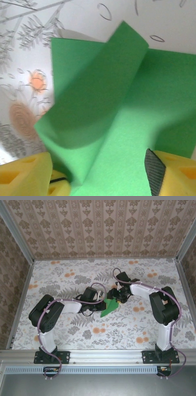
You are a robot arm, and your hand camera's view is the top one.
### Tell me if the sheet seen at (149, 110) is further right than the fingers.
yes

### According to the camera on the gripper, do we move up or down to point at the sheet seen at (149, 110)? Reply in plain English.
Shift up.

